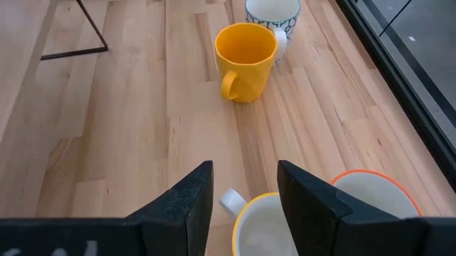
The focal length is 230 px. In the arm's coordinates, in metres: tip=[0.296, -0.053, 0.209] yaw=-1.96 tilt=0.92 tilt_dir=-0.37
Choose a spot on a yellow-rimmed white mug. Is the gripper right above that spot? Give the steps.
Yellow-rimmed white mug: at (267, 227)
Where the gripper would land: (244, 216)
Offset right in the picture ≈ 0.025 m
Offset up in the picture ≈ -0.003 m
Picture right, in the arm's axes = (cos(yaw), sin(yaw)) = (cos(-1.96), sin(-1.96)) = (-0.379, -0.925)
Picture up, in the arm's axes = (-sin(yaw), cos(yaw)) = (0.925, -0.379)
Move = offset right × picture right + offset up × picture up = 0.025 × (-0.379, -0.925) + (-0.003) × (0.925, -0.379) = (-0.012, -0.022) m
Goal = tip + move = (0.296, -0.053) + (-0.012, -0.022) = (0.284, -0.075) m
Length of the move = √((-0.012)² + (-0.022)²) = 0.025 m
Lined up (within 0.02 m)? 0.025 ≥ 0.02, so no
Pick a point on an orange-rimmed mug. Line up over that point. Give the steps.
Orange-rimmed mug: at (367, 195)
Where the gripper would land: (244, 216)
Offset right in the picture ≈ 0.125 m
Offset up in the picture ≈ 0.023 m
Picture right, in the arm's axes = (cos(yaw), sin(yaw)) = (cos(-1.96), sin(-1.96)) = (-0.379, -0.925)
Picture up, in the arm's axes = (-sin(yaw), cos(yaw)) = (0.925, -0.379)
Move = offset right × picture right + offset up × picture up = 0.125 × (-0.379, -0.925) + 0.023 × (0.925, -0.379) = (-0.026, -0.124) m
Goal = tip + move = (0.296, -0.053) + (-0.026, -0.124) = (0.270, -0.177) m
Length of the move = √((-0.026)² + (-0.124)²) = 0.127 m
Lined up before the move (within 0.02 m)? 0.127 ≥ 0.02, so no
